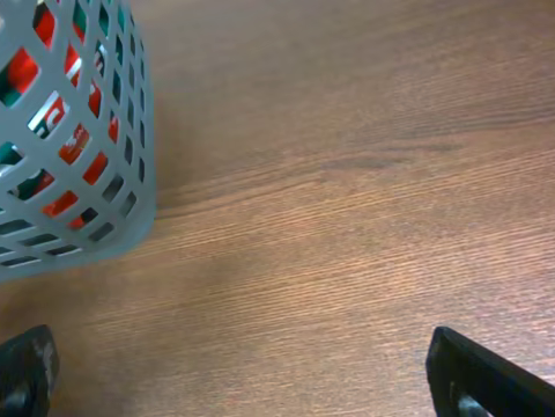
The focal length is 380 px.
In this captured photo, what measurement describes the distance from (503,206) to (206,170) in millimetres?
215

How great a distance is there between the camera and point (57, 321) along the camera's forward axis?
265mm

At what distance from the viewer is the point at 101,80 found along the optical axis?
205 millimetres

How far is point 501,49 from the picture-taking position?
323 mm

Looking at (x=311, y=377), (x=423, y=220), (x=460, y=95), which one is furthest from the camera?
(x=460, y=95)

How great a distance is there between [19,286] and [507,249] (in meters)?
0.35

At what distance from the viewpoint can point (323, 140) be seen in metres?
0.31

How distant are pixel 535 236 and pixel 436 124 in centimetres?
10.3

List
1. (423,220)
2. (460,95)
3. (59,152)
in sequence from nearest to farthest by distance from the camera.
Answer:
1. (59,152)
2. (423,220)
3. (460,95)

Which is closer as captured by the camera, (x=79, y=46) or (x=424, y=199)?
(x=79, y=46)

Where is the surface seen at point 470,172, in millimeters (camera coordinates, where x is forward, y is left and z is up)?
(275, -134, 26)

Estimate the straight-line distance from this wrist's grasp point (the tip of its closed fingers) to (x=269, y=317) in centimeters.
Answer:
15.7

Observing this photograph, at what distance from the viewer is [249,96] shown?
0.34m

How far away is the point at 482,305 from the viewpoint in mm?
234

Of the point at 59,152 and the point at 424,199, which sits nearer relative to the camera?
the point at 59,152

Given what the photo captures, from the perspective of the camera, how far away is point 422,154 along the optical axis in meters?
0.29

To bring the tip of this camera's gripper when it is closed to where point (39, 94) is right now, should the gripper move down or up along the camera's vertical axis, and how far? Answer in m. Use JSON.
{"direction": "up", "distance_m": 0.083}

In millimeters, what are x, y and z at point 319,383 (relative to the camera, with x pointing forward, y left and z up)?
(226, -25, -104)

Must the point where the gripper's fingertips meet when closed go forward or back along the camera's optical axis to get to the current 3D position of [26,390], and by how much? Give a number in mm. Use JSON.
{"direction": "back", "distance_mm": 17}

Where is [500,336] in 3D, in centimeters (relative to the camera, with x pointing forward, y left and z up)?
(22.5, -12.6, -7.3)

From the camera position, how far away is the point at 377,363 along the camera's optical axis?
0.23 meters

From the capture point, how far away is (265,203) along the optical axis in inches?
11.30

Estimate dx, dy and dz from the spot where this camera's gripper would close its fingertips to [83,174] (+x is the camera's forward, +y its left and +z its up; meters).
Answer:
(0.100, 0.096, 0.053)

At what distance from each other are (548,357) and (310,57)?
284 millimetres

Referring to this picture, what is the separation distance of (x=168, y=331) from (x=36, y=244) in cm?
10.2

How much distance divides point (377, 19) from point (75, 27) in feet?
0.91

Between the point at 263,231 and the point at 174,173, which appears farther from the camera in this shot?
the point at 174,173
